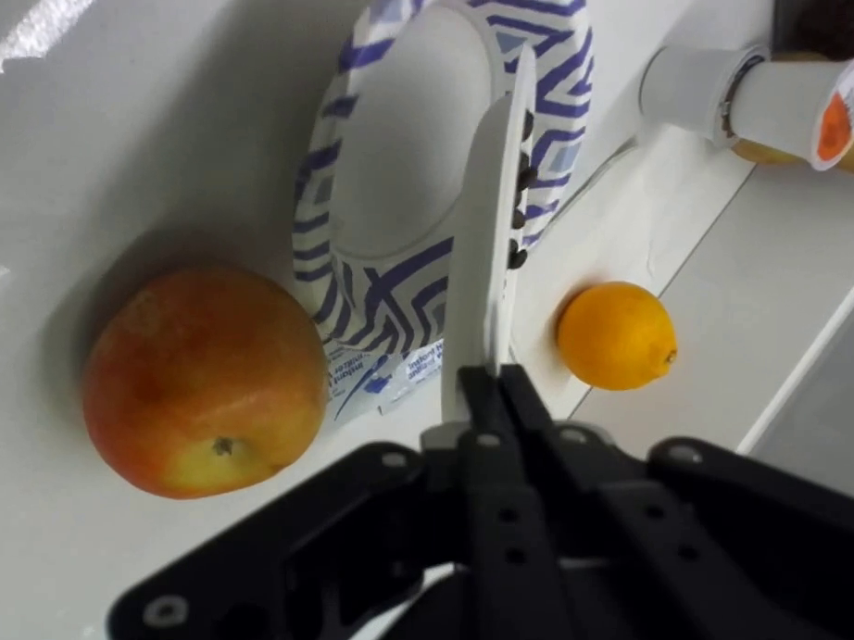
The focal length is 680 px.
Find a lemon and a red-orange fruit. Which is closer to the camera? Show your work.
Lemon: pixel (616, 336), depth ≈ 38.9 cm
Red-orange fruit: pixel (205, 382), depth ≈ 20.0 cm
Depths: 20.0 < 38.9
Closer to the camera: red-orange fruit
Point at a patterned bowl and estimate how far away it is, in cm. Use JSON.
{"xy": [320, 205], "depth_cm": 22.9}
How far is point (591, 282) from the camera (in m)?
0.428
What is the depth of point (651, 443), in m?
0.458
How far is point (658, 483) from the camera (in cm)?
10.6
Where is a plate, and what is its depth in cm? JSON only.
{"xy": [473, 271], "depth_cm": 16.6}
